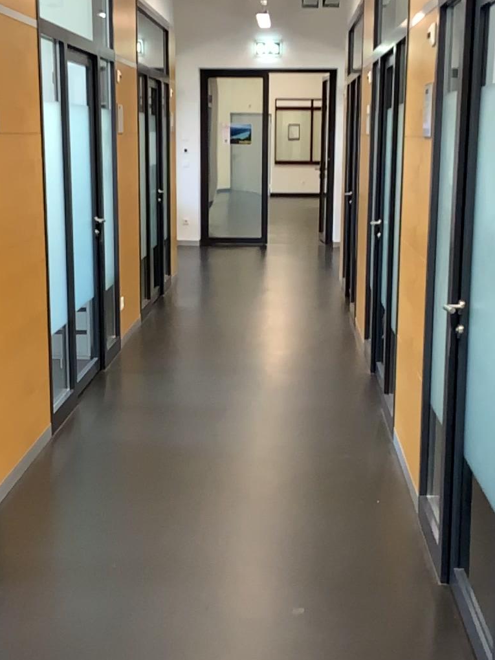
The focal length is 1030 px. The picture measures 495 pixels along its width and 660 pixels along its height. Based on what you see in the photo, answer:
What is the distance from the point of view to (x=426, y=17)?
4.07m

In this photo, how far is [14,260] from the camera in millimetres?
4496

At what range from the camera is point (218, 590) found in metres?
3.61

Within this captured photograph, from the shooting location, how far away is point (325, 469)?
4.87 metres

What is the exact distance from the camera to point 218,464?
16.3 feet

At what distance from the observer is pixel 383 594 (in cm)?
358

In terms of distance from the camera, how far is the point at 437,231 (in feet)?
13.1

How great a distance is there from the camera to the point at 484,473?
2.85 metres
